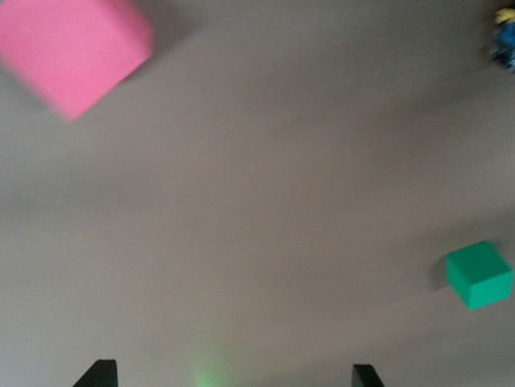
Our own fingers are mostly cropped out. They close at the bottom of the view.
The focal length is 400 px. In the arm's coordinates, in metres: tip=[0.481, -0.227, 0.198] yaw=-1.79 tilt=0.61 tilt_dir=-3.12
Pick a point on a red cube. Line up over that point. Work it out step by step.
Red cube: at (63, 47)
Going straight down, the gripper lands at: (203, 156)
Offset right in the picture ≈ -0.066 m
Offset up in the picture ≈ 0.101 m
Picture right, in the arm's axes = (cos(yaw), sin(yaw)) = (cos(-1.79), sin(-1.79)) = (-0.217, -0.976)
Picture up, in the arm's axes = (-sin(yaw), cos(yaw)) = (0.976, -0.217)
Move = offset right × picture right + offset up × picture up = -0.066 × (-0.217, -0.976) + 0.101 × (0.976, -0.217) = (0.113, 0.042) m
Target = tip + move = (0.481, -0.227) + (0.113, 0.042) = (0.594, -0.185) m
Distance to move = √(0.113² + 0.042²) = 0.121 m
Lined up before the move (within 0.02 m)? 0.121 ≥ 0.02, so no
